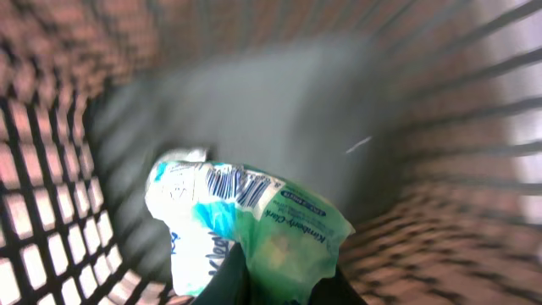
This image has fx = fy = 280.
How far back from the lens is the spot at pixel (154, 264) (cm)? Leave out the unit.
30.7
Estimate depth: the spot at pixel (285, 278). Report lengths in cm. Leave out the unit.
6.6
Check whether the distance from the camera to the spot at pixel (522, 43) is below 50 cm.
Yep.
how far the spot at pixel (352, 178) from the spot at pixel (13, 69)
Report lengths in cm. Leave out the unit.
34.0
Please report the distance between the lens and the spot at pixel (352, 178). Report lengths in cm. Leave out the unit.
35.0
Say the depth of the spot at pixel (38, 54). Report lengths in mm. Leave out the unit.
206
